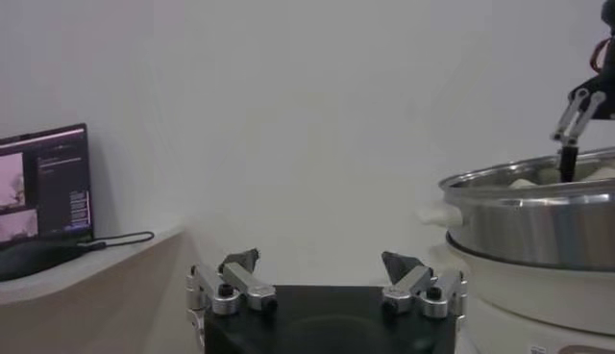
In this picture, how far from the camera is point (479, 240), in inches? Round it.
13 in
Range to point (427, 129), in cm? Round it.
65 cm
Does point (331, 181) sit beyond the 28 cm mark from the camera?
Yep
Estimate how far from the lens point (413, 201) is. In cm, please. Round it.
66 cm
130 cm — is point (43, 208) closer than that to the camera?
Yep
